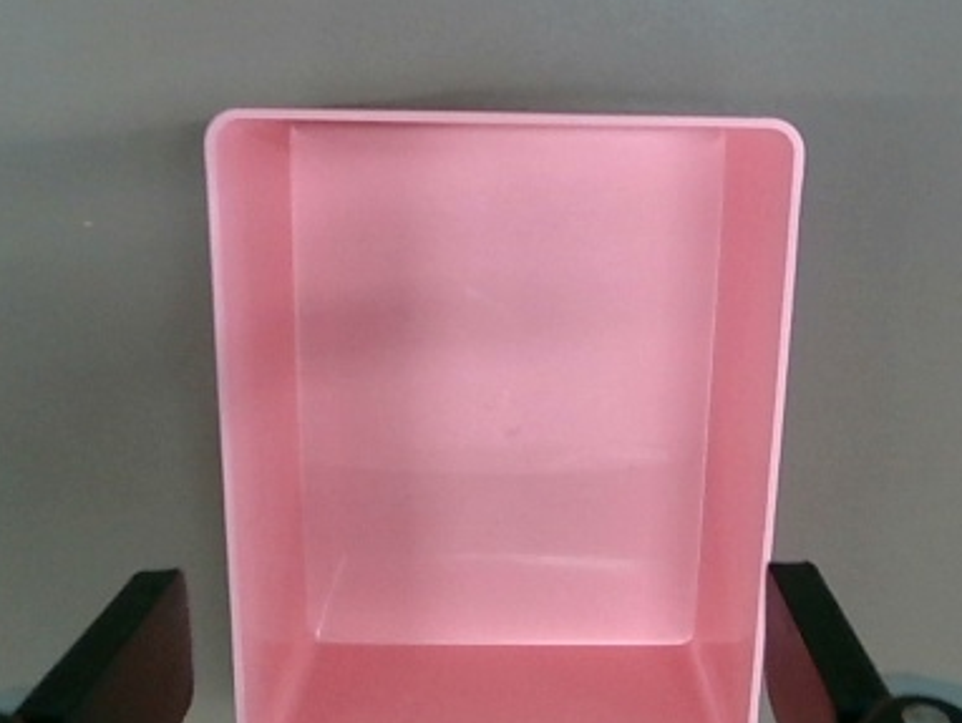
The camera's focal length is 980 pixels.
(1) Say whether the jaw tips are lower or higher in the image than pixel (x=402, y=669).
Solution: higher
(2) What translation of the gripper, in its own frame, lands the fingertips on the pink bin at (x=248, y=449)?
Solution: 12.1 cm to the left / 7.5 cm down / 27.6 cm forward
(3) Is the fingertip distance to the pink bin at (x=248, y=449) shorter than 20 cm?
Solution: no
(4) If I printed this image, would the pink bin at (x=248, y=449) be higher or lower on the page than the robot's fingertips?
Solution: higher
